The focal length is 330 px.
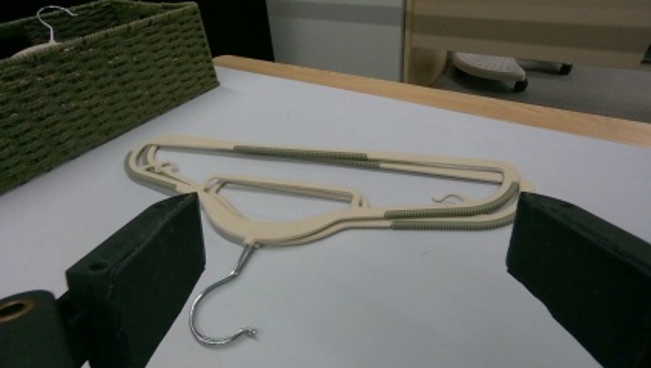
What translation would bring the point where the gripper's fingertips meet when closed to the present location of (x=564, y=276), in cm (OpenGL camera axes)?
(4.5, -1.5, 3.8)

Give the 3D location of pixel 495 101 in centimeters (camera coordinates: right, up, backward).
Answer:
(23.2, 11.1, -45.3)

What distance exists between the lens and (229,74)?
0.572 metres

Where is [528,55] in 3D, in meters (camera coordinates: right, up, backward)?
(0.759, 0.476, -1.234)

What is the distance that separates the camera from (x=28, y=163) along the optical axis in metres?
0.365

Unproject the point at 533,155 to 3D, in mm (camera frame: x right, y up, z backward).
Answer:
(202, 27, -322)

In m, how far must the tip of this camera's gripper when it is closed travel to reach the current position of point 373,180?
0.209

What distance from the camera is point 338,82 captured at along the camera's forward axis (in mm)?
556

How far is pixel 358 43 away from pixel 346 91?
1193 millimetres

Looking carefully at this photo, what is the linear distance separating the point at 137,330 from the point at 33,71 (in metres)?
0.417

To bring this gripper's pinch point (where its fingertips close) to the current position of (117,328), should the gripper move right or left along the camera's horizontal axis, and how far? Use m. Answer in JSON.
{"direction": "left", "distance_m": 0.046}

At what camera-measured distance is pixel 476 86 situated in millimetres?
1765

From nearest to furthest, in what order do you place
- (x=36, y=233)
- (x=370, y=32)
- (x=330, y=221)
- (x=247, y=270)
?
(x=247, y=270) < (x=330, y=221) < (x=36, y=233) < (x=370, y=32)

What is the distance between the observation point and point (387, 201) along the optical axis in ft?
0.963

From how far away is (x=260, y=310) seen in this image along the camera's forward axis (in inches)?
8.83

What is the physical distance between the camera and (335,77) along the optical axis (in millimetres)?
573

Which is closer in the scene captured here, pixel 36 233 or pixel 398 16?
pixel 36 233

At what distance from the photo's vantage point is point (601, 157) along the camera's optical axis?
30.9 centimetres

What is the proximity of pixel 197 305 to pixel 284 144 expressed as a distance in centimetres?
20.3

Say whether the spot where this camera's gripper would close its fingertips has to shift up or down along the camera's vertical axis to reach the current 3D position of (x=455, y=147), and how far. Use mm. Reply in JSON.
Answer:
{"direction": "up", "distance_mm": 43}

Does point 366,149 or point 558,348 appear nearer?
point 558,348

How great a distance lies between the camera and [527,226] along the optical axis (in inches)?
3.32

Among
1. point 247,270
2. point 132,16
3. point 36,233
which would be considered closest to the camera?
point 247,270

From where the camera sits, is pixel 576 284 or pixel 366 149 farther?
pixel 366 149

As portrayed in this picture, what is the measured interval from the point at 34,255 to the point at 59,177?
0.412 feet

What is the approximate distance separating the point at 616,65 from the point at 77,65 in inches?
57.64

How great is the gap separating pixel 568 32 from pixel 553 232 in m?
1.404
